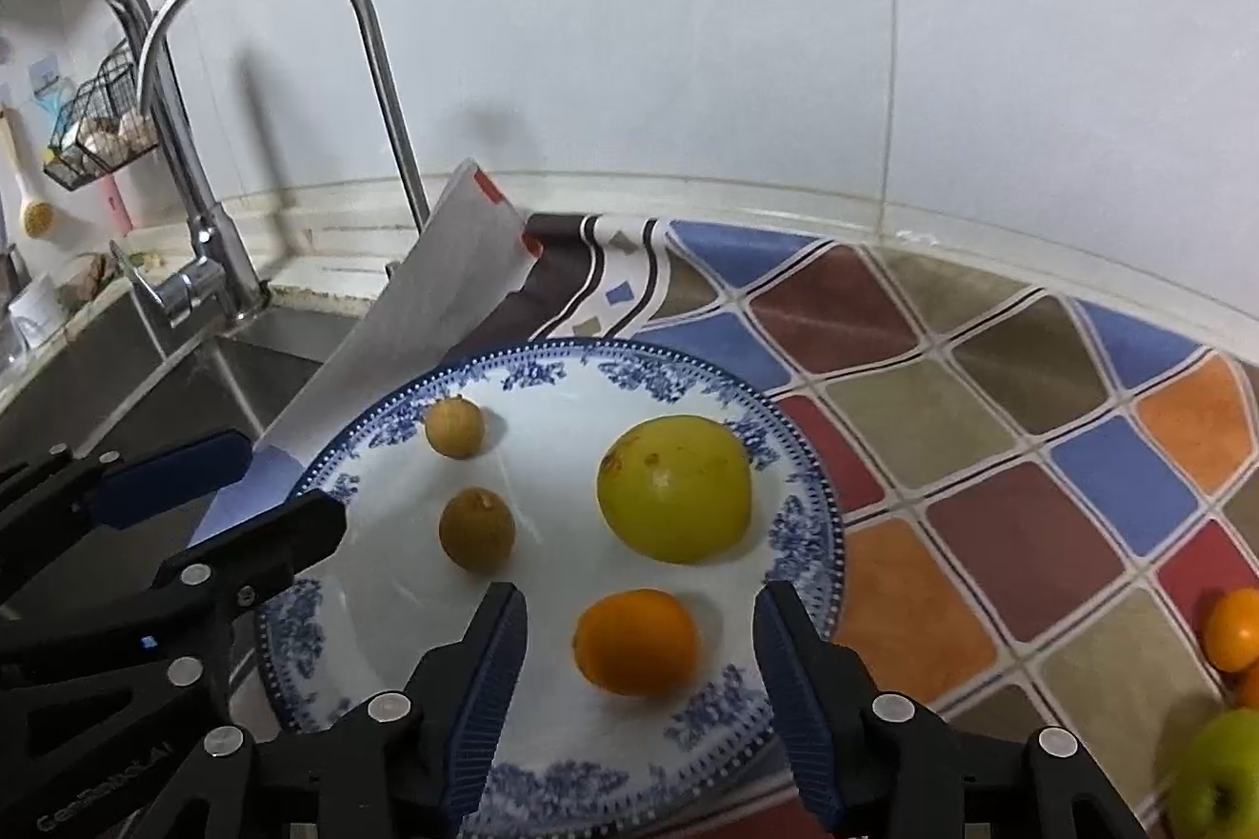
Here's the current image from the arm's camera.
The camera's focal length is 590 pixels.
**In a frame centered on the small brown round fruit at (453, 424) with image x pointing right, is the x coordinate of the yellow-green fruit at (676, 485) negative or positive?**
positive

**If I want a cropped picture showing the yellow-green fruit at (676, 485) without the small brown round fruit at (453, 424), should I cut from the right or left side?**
left

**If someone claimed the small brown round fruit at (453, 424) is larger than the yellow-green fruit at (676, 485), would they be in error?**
yes

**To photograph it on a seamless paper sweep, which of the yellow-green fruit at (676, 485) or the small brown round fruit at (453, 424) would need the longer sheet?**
the yellow-green fruit

